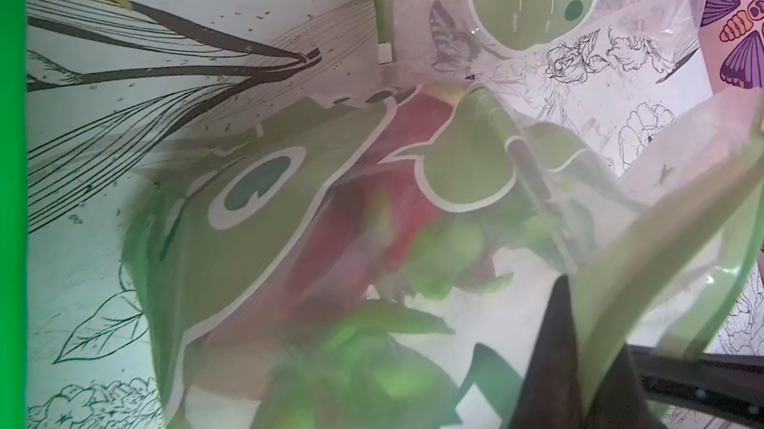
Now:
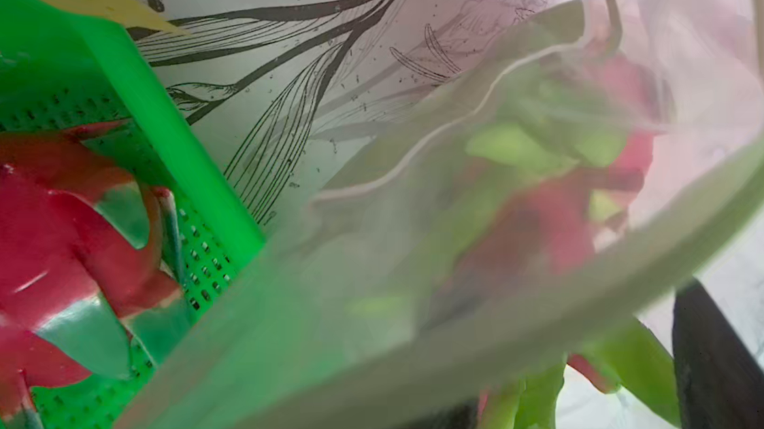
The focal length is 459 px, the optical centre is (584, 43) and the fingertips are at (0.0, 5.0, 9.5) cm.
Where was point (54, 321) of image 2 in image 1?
out of view
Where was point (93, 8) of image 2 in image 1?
out of view
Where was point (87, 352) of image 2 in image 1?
out of view
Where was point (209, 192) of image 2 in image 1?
[1, 174]
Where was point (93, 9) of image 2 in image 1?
out of view
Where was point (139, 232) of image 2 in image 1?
out of view
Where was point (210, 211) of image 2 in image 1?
out of view
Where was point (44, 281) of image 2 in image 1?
out of view
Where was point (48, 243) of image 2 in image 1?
out of view
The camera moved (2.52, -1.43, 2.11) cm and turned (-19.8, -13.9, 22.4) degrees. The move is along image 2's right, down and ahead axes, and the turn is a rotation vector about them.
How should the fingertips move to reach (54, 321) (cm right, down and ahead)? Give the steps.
Same point in image 1: out of view, so can't triangulate
Depth by eye ≈ 19.7 cm
Right of the camera ≈ -22.9 cm
Down from the camera ≈ 11.3 cm
From the fingertips = (right, down, depth) − fingertips = (-22.9, 11.3, 19.7) − (0.0, 5.0, 9.5) = (-22.9, 6.3, 10.2) cm
Between the fingers? no
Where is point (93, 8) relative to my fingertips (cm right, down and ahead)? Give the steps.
Same point in image 1: out of view, so can't triangulate
Depth by eye ≈ 16.0 cm
Right of the camera = (x − centre x) × depth / focal length = (93 − 584) × 16.0 / 459 = -17.1 cm
Down from the camera = (y − centre y) × depth / focal length = (8 − 43) × 16.0 / 459 = -1.2 cm
From the fingertips = (right, down, depth) − fingertips = (-17.1, -1.2, 16.0) − (0.0, 5.0, 9.5) = (-17.1, -6.2, 6.5) cm
Between the fingers? no
